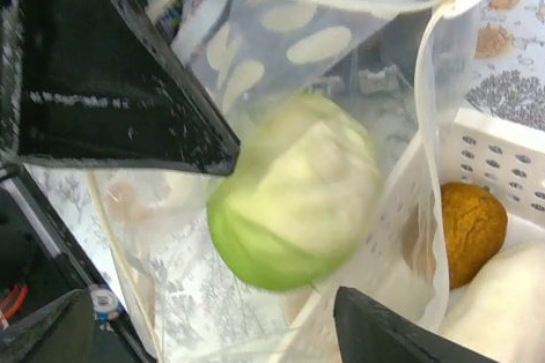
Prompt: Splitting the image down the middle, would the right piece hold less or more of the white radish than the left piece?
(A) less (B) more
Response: B

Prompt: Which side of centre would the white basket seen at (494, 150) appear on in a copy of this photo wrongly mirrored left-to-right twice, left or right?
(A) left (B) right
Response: B

